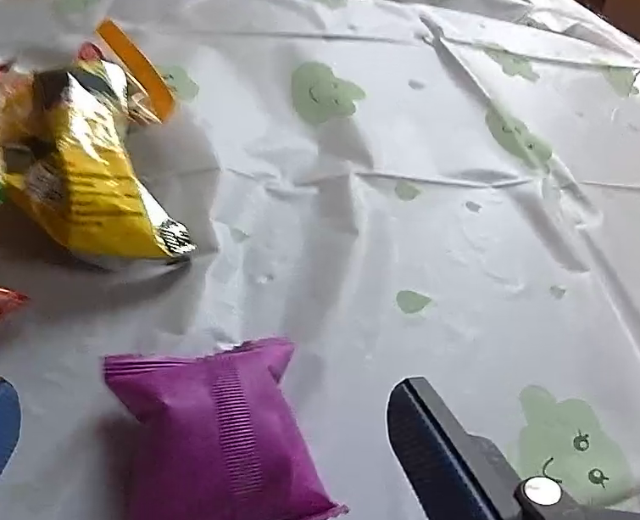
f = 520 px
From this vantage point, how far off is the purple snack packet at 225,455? 11.4 centimetres
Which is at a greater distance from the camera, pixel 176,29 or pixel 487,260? Pixel 176,29
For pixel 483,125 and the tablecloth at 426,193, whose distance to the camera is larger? Pixel 483,125
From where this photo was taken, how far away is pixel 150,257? 17.7 centimetres
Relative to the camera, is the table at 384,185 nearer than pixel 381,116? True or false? True
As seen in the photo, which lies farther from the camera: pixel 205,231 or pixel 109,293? Pixel 205,231
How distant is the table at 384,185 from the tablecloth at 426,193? 2.1 centimetres
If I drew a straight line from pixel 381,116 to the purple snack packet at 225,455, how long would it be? 21.7 centimetres
